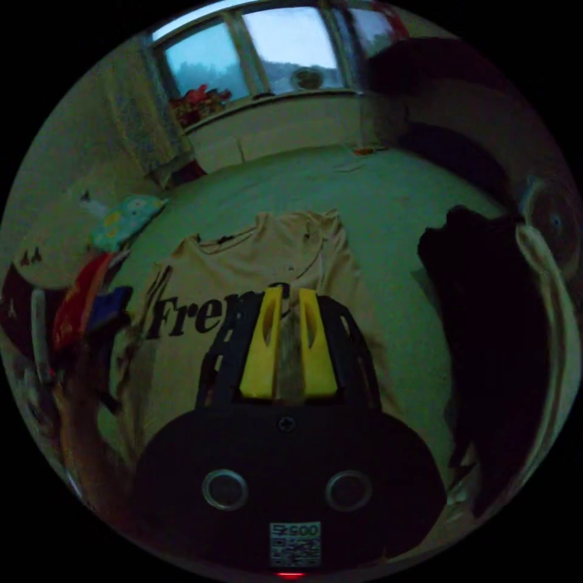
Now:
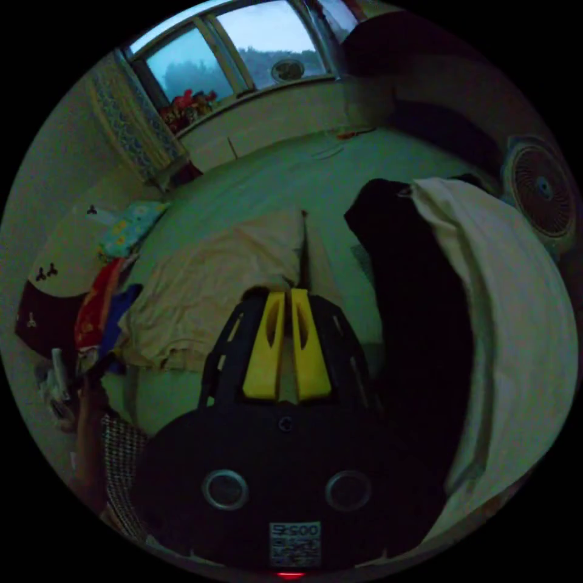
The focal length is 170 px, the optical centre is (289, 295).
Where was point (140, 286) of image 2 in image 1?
[129, 288]
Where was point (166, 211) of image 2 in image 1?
[163, 208]
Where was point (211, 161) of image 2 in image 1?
[217, 162]
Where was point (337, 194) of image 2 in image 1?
[375, 211]
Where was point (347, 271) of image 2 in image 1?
[409, 301]
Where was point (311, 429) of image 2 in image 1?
on the gripper
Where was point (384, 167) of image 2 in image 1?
[413, 189]
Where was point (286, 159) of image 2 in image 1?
[304, 167]
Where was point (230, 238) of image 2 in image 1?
[253, 246]
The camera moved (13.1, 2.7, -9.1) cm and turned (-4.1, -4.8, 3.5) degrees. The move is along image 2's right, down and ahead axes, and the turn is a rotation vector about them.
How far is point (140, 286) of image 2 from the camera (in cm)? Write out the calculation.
Match in image 1: (129, 288)
Lens distortion: too large to triangulate
Estimated depth ≈ 64.6 cm
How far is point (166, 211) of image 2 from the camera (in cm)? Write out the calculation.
Match in image 1: (163, 208)
Lens distortion: too large to triangulate
Estimated depth ≈ 127.3 cm
